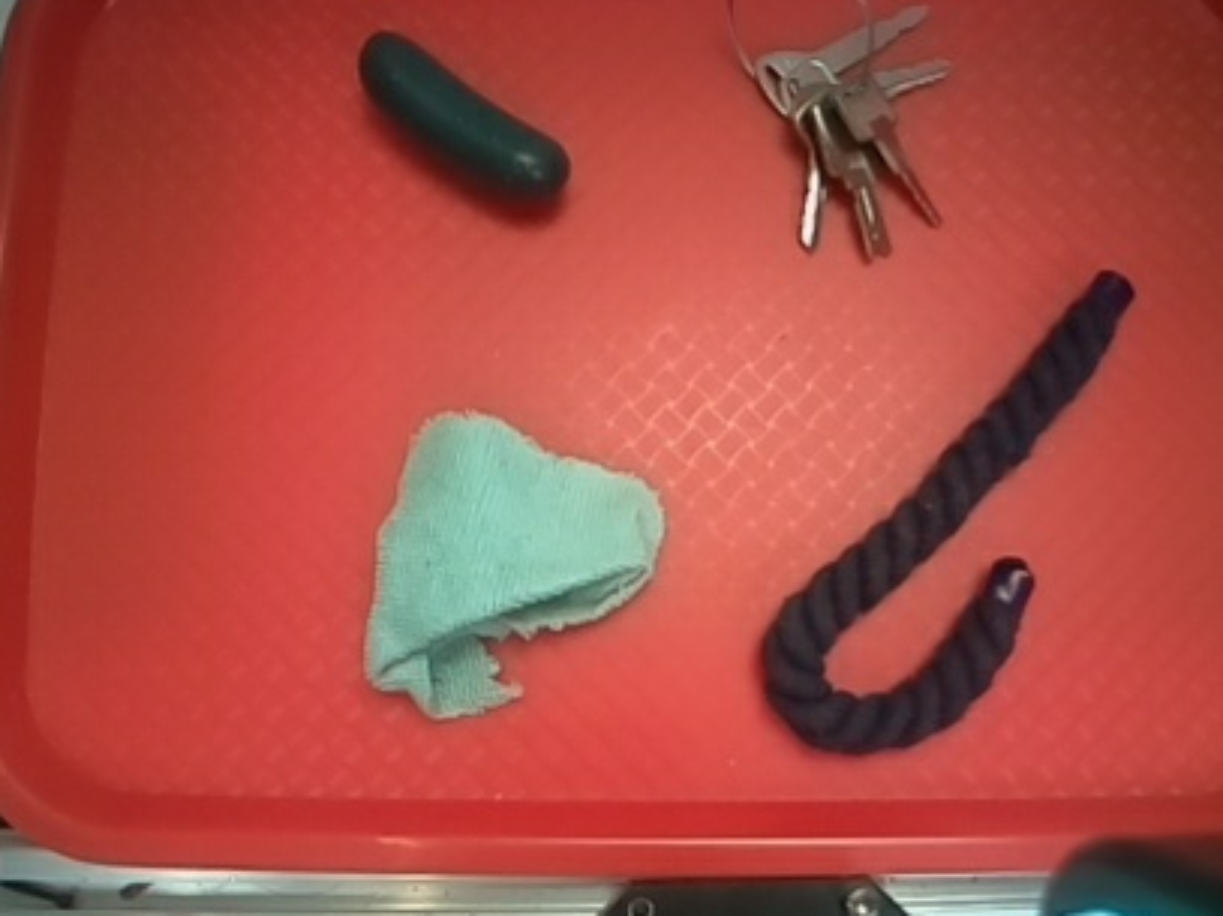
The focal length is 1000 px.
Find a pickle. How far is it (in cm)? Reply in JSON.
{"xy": [461, 118], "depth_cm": 29.6}
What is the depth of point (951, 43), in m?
0.319
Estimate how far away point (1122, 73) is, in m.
0.319
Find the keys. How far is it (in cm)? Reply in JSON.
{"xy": [845, 109], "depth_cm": 31.1}
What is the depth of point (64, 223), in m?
0.310
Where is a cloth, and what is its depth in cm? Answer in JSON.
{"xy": [503, 563], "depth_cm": 28.4}
